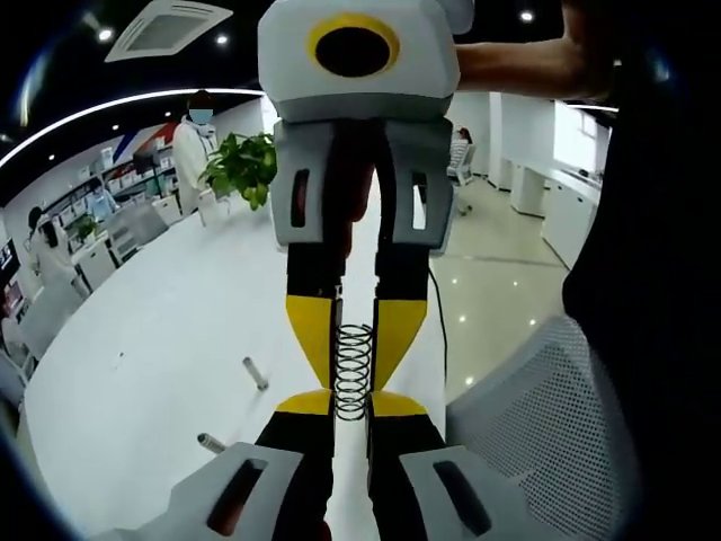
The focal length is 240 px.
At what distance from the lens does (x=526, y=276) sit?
1.743 metres

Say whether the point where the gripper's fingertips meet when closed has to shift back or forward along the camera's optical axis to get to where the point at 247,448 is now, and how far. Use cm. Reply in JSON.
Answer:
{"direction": "back", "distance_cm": 6.4}

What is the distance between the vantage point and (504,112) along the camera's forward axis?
114.35 inches

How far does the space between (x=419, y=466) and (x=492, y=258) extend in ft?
7.823

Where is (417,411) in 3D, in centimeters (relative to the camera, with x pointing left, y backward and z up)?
(-2.4, -7.9, -5.0)

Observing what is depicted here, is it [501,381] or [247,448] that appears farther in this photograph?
[501,381]

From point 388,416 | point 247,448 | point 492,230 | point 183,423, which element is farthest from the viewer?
point 492,230

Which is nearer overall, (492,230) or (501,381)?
(501,381)

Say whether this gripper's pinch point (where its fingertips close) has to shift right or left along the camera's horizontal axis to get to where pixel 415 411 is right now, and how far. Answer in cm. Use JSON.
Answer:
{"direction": "right", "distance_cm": 2.0}

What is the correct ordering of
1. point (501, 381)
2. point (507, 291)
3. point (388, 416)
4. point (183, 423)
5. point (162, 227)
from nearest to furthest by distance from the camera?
point (388, 416) → point (501, 381) → point (183, 423) → point (507, 291) → point (162, 227)

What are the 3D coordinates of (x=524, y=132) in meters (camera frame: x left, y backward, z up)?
(-3.036, -2.814, 2.656)

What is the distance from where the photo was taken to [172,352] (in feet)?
1.039

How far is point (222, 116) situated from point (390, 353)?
6972 millimetres

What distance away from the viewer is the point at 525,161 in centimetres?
266.4

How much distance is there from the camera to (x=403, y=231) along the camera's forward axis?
0.311ft

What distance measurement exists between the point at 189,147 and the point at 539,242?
3.436 metres

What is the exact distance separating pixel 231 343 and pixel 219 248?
421 mm

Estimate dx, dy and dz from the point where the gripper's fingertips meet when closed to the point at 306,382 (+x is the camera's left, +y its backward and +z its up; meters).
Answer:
(0.063, -0.163, -0.070)

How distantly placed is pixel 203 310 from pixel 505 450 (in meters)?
0.523

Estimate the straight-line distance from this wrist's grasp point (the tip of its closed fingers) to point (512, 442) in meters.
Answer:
0.165

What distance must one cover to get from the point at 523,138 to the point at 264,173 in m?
4.606

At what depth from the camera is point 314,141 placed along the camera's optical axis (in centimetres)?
9.2

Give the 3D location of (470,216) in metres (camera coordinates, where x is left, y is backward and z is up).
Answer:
(-1.551, -2.848, 0.859)

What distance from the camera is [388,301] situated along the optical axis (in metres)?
0.095

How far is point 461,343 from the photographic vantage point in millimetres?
1317

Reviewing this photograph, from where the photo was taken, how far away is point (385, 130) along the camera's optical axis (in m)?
0.090

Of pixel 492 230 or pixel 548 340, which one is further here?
pixel 492 230
